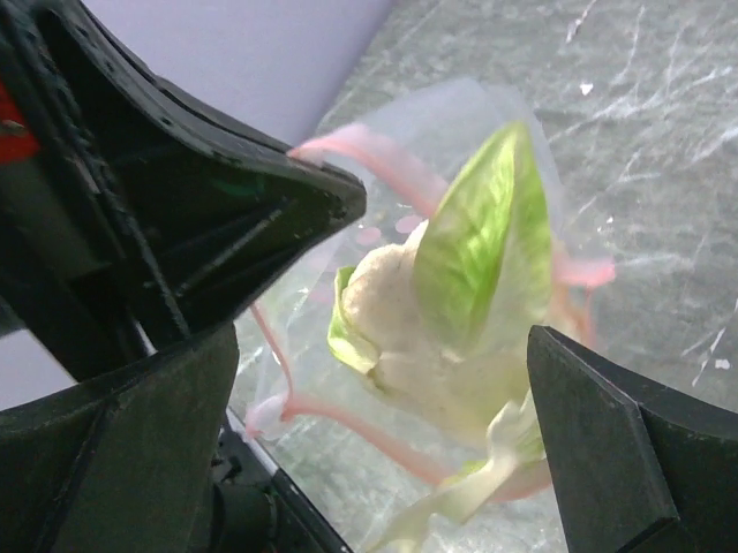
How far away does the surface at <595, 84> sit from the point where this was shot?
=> about 16.6 inches
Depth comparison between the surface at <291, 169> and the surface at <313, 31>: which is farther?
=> the surface at <313, 31>
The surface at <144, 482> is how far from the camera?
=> about 3.9 inches
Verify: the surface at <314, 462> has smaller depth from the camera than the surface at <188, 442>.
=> no
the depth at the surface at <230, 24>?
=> about 22.0 inches
